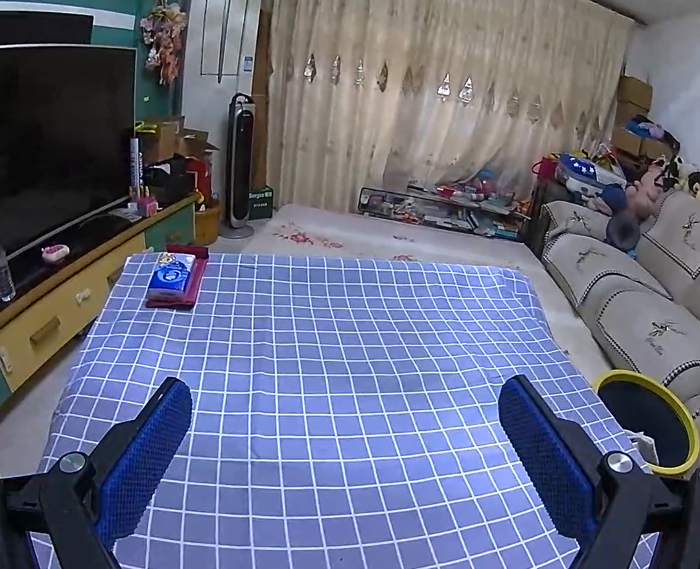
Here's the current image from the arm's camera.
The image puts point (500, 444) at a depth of 0.335 metres.
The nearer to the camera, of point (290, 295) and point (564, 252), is point (290, 295).
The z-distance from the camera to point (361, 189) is 2.961 metres.
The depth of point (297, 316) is 0.496 metres.
